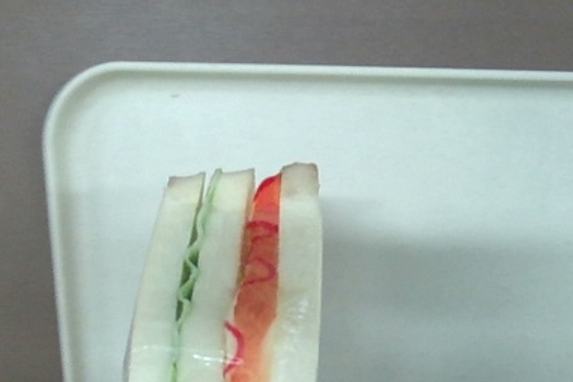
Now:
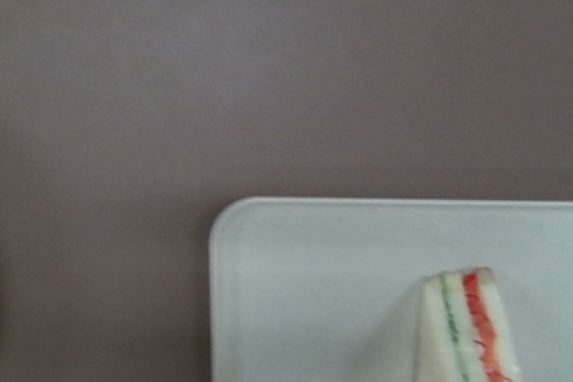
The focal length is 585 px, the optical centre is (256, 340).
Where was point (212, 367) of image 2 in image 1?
[65, 357]
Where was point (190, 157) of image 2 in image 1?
out of view
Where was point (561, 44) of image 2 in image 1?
out of view
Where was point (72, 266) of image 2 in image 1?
out of view
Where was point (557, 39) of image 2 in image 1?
out of view
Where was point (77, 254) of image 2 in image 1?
out of view
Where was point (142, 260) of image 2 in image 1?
out of view
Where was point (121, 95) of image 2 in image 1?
out of view
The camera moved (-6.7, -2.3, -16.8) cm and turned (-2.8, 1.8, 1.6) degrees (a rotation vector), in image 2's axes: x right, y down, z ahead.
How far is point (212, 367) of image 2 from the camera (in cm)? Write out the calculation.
In image 1: (65, 357)
Lens distortion: small
Corrected for the turn = (65, 357) rotated by (2.8, -1.8, -1.6) degrees = (45, 334)
Disparity in x = 45 - 212 = -167 px
Pixels from centre = 45 - 256 = -211 px
Depth = (focal length · move right - pixels from centre · move ahead) / disparity = (585 · (-6.7) - (-211) · (-16.8)) / (-167) = (-3919.5 - 3544.8) / (-167) = -7464.3 / (-167) = 44.7 cm
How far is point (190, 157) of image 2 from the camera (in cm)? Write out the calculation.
In image 1: out of view, so can't triangulate
Estimated depth ≈ 39.1 cm
